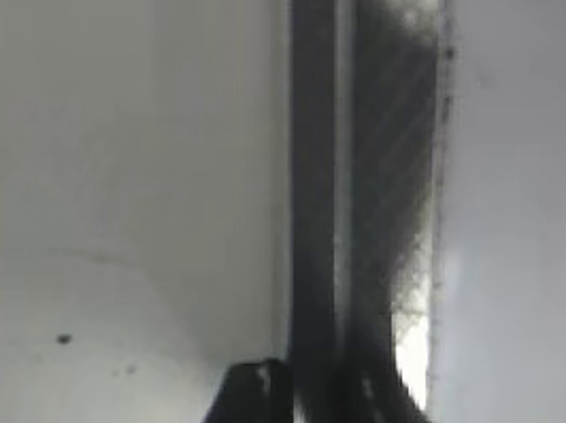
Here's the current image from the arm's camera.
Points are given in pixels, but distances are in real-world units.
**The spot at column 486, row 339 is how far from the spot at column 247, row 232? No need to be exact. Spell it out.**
one inch

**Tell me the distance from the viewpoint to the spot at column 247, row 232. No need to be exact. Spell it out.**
four inches

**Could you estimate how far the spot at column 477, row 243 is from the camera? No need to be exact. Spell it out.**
five inches

